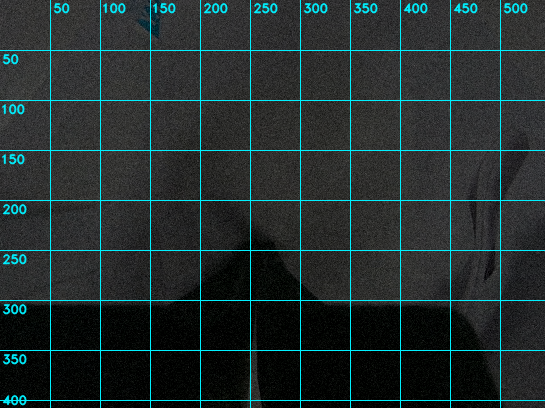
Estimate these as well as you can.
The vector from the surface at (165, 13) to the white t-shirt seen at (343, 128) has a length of 80 mm.
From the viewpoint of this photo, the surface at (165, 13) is 117 mm away.
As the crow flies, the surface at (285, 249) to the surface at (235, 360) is 81 mm.
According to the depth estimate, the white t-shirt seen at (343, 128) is 144 mm from the camera.
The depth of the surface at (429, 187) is 167 mm.
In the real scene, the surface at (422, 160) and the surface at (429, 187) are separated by 15 mm, point to point.
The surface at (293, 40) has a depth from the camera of 131 mm.
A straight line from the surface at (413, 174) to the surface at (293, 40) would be 82 mm long.
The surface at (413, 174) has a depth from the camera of 160 mm.
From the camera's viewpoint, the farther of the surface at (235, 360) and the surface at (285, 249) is the surface at (285, 249).
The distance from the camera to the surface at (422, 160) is 161 mm.
